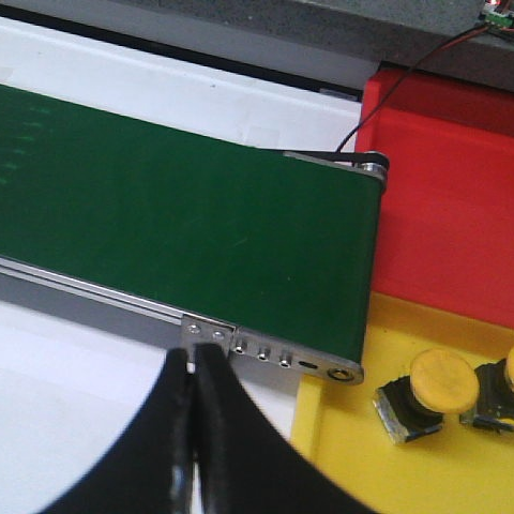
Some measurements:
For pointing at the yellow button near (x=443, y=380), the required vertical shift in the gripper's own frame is down.
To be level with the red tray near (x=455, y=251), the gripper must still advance 316 mm.
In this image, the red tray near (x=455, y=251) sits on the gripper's right.
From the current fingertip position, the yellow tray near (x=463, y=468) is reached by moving 176 mm right, 191 mm down and 181 mm forward.
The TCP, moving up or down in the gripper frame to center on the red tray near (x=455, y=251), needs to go 89 mm down.
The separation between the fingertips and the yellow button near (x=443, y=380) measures 243 mm.
